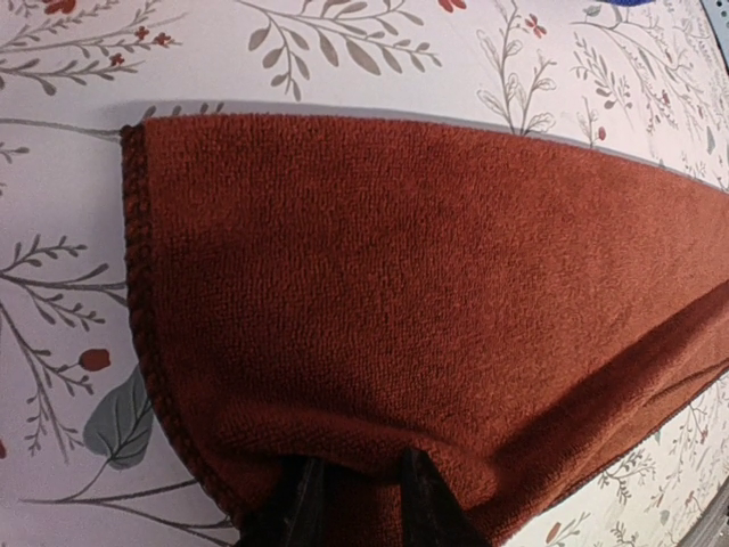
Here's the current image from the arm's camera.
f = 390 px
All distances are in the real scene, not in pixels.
Operator: How far is pixel (575, 405) from pixel (310, 82)?
Robot: around 14.3 centimeters
Operator: How far is pixel (109, 524) to pixel (113, 430)?
Robot: around 3.1 centimeters
Operator: Check whether the distance from the camera to pixel (463, 378) exceeds 7.4 centimeters. True or false?
Robot: true
